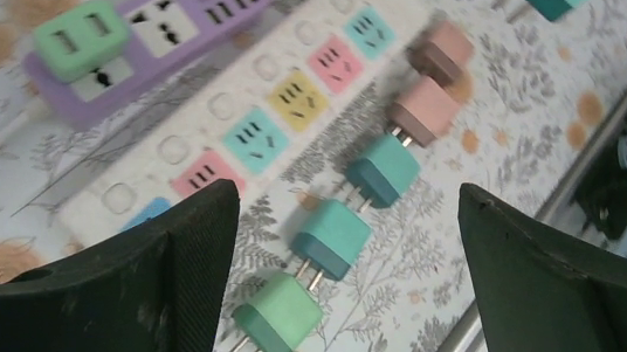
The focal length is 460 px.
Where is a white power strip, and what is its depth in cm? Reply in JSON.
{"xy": [260, 114], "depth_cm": 31.1}
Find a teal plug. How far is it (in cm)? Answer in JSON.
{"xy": [88, 35], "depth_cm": 23.2}
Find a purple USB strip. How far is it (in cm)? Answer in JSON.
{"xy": [215, 0], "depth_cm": 31.1}
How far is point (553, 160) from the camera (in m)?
0.46
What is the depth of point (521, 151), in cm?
44.5
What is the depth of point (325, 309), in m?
0.34
